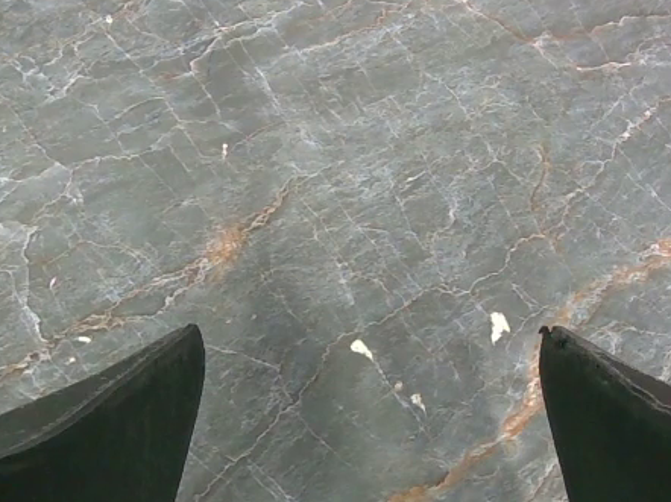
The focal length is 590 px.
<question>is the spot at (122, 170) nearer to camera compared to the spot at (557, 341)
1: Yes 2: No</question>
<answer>2</answer>
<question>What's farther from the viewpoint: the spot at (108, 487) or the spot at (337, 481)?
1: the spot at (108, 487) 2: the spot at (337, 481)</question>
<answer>2</answer>
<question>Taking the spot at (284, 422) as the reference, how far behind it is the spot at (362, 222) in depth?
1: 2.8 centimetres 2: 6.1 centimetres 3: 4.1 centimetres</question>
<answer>1</answer>
